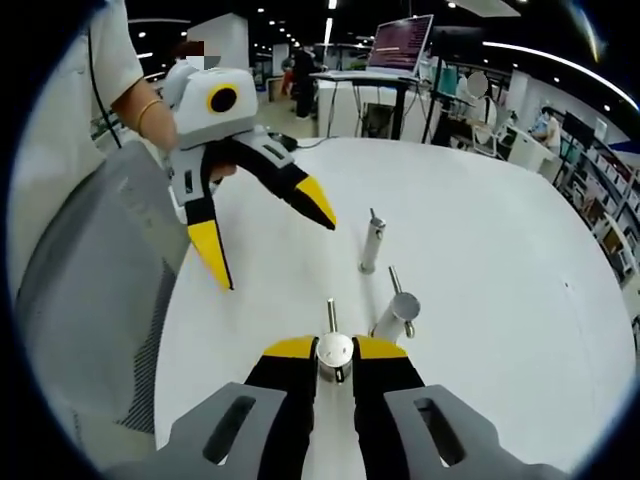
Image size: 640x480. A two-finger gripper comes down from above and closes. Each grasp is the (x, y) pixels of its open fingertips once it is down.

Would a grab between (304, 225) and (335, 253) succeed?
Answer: No

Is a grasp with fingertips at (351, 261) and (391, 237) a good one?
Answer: Yes

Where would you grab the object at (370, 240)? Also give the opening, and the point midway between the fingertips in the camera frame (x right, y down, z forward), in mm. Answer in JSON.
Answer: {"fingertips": [[354, 234], [391, 262]], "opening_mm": 47, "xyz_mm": [38, 4, 192]}

